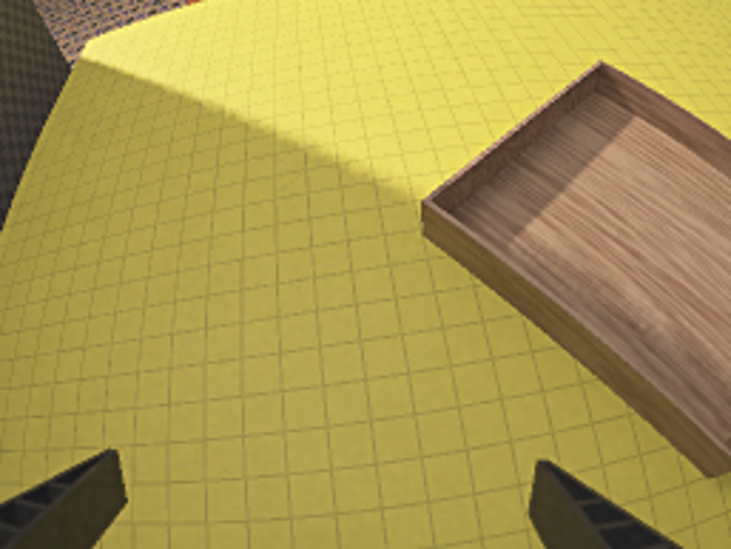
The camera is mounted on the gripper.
Operator: What's the depth of the tray near 644,254 in this frame? Give it in cm. Tell me briefly.
Robot: Depth: 24.5 cm.
Operator: How much distance separates the camera from the surface at 399,126? Give it in cm. Tell me briefly.
Robot: Depth: 31.9 cm.
Operator: Estimate the distance from the camera to the surface at 490,462. Give it in cm. Tell me briefly.
Robot: Estimated at 20.1 cm.
Operator: What's the distance from my viewpoint to the surface at 712,83? Give it in cm. Answer in a sentence.
Robot: The camera is 32.8 cm from the surface at 712,83.
Operator: Measure the straight-line distance from the tray near 644,254 to the surface at 157,445. Give it in cm. Tell me briefly.
Robot: About 28.2 cm.
Operator: Checking: how far is the surface at 399,126 from the surface at 52,86? Give it in cm. Tell me briefly.
Robot: Somewhere around 44.9 cm.
